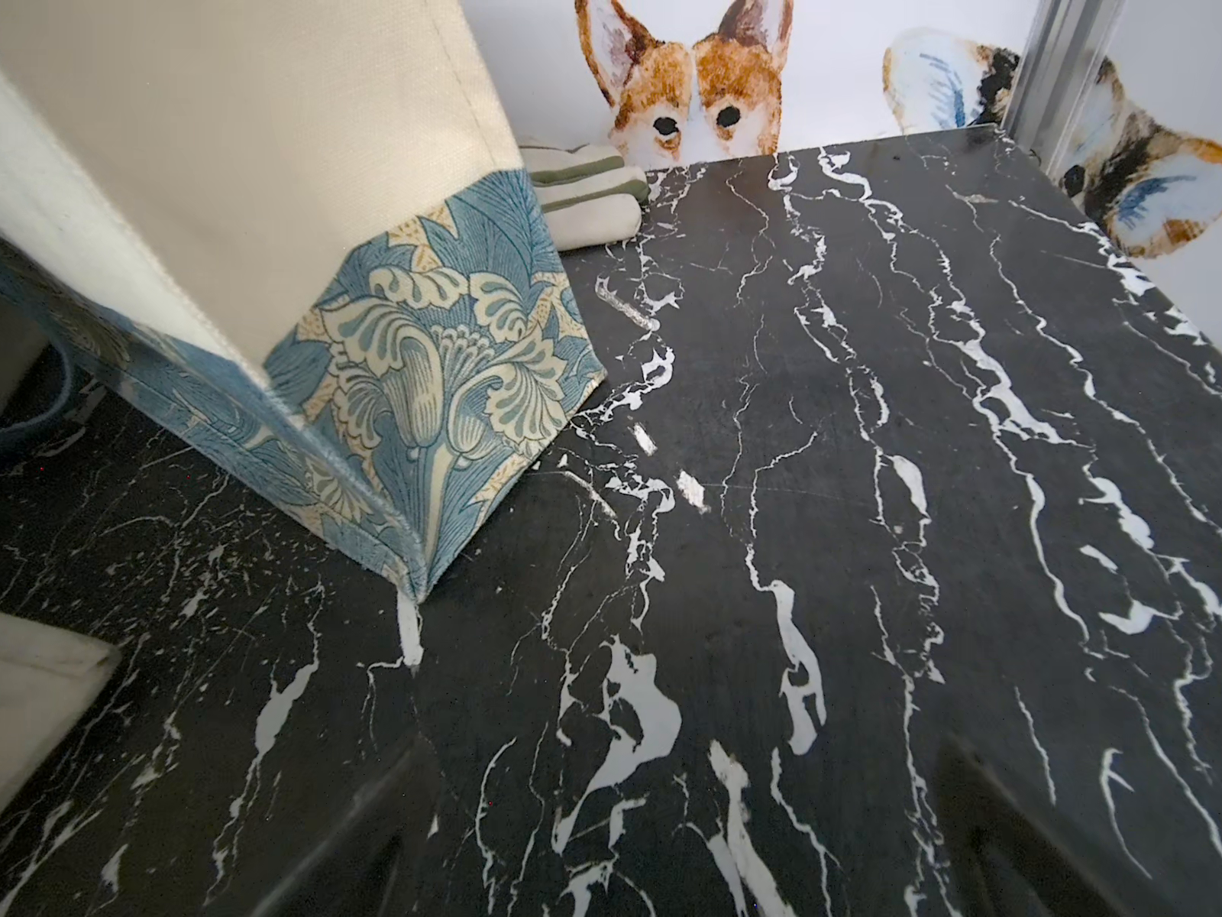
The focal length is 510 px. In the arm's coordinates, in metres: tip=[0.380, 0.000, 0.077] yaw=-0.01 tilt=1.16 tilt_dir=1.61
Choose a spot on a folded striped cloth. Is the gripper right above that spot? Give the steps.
Folded striped cloth: pixel (585, 199)
Spot straight below the gripper: (713, 815)
Offset right in the image ≈ -0.076 m
Offset up in the image ≈ 0.315 m
Image right, in the arm's axes = (cos(yaw), sin(yaw)) = (cos(-0.01), sin(-0.01)) = (1.000, -0.010)
Image up, in the arm's axes = (-sin(yaw), cos(yaw)) = (0.010, 1.000)
Move = offset right × image right + offset up × image up = -0.076 × (1.000, -0.010) + 0.315 × (0.010, 1.000) = (-0.073, 0.316) m
Target = tip + move = (0.380, 0.000) + (-0.073, 0.316) = (0.307, 0.316) m
Length of the move = √((-0.073)² + 0.316²) = 0.324 m
Lined up (within 0.02 m)? 0.324 ≥ 0.02, so no
